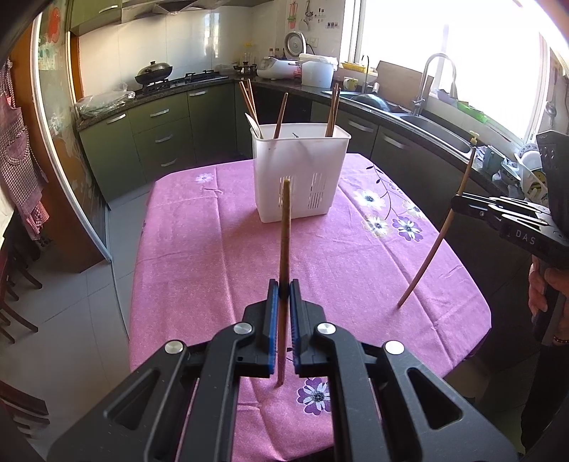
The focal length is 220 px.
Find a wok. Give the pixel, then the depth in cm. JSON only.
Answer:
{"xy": [153, 71], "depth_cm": 107.5}

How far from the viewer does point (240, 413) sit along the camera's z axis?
0.175 m

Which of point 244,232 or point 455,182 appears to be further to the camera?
point 455,182

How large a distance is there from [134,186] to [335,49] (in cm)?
190.6

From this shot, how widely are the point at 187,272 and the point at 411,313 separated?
1.109ft

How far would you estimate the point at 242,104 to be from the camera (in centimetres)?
150.1

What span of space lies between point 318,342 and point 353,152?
1003mm

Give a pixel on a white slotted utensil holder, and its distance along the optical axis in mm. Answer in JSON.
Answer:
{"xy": [300, 171], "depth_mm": 315}

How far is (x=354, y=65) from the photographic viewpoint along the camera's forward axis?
1.129 meters

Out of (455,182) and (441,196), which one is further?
(441,196)

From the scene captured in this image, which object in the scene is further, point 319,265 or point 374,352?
point 319,265

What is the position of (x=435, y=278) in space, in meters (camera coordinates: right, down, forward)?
(0.269, 0.080, 0.310)

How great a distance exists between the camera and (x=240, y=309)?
267 millimetres

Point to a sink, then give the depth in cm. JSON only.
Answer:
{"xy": [437, 131], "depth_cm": 83.7}

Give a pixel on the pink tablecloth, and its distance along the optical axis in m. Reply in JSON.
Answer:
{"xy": [220, 248], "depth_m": 0.336}

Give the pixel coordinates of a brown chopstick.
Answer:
[284,248]

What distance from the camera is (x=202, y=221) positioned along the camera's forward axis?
0.375 m

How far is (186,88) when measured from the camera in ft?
4.040

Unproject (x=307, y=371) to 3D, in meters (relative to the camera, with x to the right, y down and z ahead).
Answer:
(0.009, 0.049, 0.065)

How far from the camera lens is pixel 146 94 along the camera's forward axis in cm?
116.2

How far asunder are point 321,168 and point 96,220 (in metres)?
1.479

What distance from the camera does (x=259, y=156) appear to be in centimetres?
28.2
